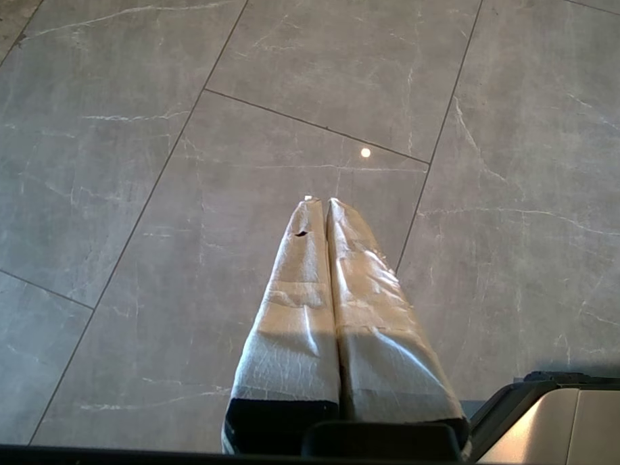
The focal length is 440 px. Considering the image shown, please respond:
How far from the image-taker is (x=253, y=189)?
707mm

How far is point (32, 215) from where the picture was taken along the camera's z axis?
2.226ft

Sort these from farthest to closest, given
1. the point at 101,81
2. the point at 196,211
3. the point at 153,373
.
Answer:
1. the point at 101,81
2. the point at 196,211
3. the point at 153,373

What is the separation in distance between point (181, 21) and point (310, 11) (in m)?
0.238

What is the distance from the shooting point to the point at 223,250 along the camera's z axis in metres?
0.676

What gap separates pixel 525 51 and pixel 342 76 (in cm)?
33.0

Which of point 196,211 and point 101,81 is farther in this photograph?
point 101,81

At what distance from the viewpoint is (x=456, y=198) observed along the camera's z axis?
71.7cm

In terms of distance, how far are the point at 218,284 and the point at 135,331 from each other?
0.139 m

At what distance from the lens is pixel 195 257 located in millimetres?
671

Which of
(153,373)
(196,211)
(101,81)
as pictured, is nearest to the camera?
(153,373)

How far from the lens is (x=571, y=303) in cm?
67.5

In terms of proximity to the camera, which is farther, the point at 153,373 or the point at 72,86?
the point at 72,86

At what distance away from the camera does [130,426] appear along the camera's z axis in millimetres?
598

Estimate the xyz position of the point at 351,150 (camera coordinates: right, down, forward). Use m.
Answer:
(0.066, -0.136, 0.734)

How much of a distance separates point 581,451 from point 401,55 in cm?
64.9

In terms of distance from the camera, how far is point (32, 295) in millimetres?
643

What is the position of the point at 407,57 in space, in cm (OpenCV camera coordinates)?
(17.0, -31.1, 79.2)

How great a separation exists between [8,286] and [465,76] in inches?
32.54

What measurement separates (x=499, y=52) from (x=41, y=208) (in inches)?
32.54

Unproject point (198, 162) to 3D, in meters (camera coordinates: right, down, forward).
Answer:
(-0.186, -0.116, 0.718)

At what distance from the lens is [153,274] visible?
0.661 m

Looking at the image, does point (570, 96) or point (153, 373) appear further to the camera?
point (570, 96)
